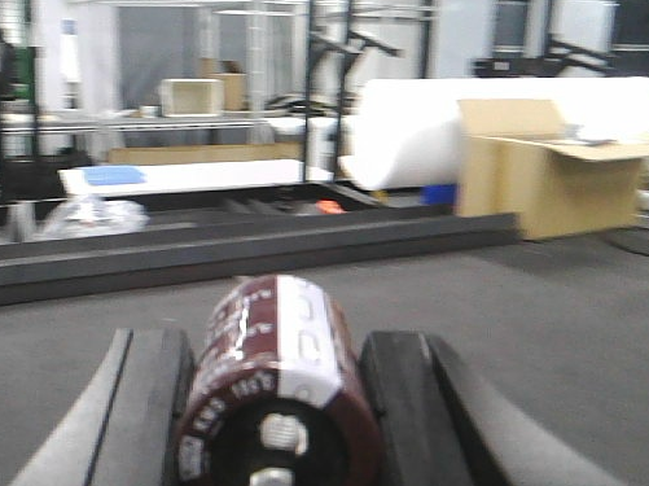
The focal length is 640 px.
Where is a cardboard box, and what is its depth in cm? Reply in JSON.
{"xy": [564, 185], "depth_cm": 155.0}
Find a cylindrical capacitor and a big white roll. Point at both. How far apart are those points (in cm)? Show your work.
Cylindrical capacitor: pixel (279, 438), depth ~ 9.1 cm
Big white roll: pixel (406, 130), depth ~ 169.3 cm
Offset across the image ~ 41.5 cm
Depth offset = 169.3 - 9.1 = 160.2 cm
Distance = sqrt(offset across the image**2 + depth offset**2) = sqrt(41.5**2 + 160.2**2) = 165.5 cm
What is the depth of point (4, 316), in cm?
109.6
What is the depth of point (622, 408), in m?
0.771
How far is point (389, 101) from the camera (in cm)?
166.6
